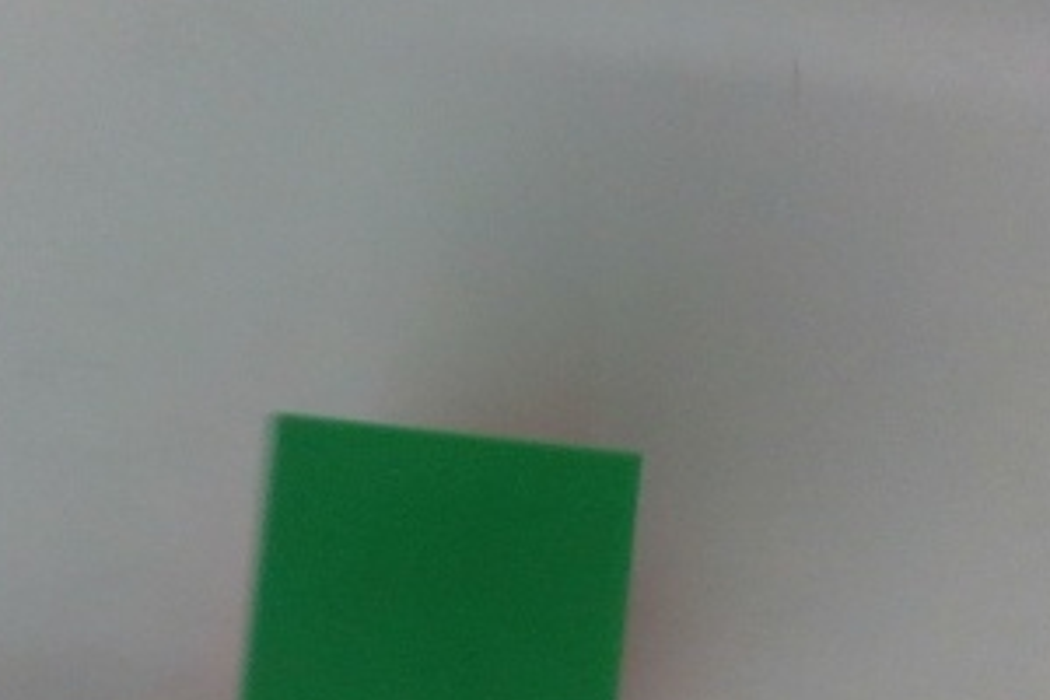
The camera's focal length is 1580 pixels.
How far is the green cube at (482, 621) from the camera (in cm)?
20.2
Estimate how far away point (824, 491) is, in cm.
30.6
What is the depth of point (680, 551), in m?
0.30
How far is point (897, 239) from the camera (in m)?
0.32
